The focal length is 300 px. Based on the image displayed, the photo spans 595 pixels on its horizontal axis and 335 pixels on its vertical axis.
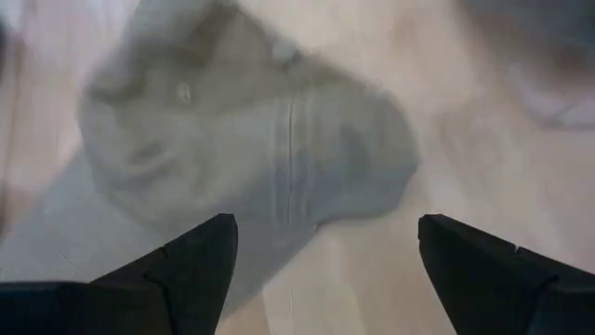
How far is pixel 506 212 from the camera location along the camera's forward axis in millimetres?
139

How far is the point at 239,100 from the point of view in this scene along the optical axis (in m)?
0.189

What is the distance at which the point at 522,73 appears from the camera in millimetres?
154

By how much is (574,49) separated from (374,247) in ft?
0.446

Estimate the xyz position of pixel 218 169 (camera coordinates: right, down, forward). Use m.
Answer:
(-0.034, 0.000, 0.127)

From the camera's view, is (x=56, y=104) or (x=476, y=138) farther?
(x=56, y=104)

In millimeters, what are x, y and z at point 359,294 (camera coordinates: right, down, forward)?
(29, 60, 145)

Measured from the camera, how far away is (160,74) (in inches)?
6.32

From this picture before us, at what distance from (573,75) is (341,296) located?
6.18 inches

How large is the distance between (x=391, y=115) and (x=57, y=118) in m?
0.251

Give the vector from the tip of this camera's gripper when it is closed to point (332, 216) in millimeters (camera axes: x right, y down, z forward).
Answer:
(6, 4, 38)

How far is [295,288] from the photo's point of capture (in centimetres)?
15.3

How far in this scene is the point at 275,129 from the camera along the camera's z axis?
0.420 ft

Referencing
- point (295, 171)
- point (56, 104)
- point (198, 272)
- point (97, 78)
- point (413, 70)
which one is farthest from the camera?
point (56, 104)

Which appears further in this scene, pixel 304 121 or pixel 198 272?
pixel 304 121

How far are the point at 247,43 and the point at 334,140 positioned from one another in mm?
112

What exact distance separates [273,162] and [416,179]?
0.076 metres

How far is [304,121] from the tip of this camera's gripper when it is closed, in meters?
0.044

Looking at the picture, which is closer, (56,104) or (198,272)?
(198,272)

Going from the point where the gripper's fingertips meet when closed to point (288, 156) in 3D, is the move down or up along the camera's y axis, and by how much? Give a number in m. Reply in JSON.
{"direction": "up", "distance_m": 0.024}

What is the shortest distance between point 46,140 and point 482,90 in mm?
300

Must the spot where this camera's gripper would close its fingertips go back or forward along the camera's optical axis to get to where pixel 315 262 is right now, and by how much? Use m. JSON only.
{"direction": "forward", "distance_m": 0.045}

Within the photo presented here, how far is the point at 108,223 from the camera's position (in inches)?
5.49

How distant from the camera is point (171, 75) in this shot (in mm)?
166

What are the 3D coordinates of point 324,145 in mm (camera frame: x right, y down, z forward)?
(11, -10, 126)

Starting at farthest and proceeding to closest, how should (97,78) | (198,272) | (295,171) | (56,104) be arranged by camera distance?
1. (56,104)
2. (97,78)
3. (295,171)
4. (198,272)

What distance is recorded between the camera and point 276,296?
0.154 m
